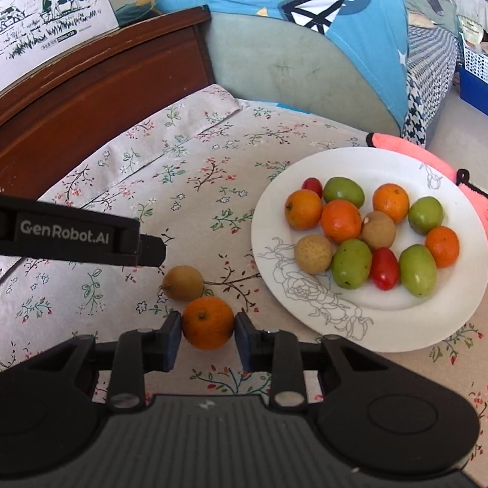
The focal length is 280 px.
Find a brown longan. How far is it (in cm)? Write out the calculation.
Pixel: (182, 283)
Edges: (163, 278), (203, 287)
Apparent span = √((203 - 163)² + (287 - 278)²) = 41 px
Physical span ≈ 3.0 cm
Distance from the camera = focal length × physical span / apparent span = 280 × 3.0 / 41 = 20.5 cm
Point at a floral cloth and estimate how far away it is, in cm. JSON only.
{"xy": [150, 180], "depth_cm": 32.5}
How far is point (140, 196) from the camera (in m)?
0.312
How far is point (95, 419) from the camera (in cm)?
4.7
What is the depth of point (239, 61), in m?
0.377
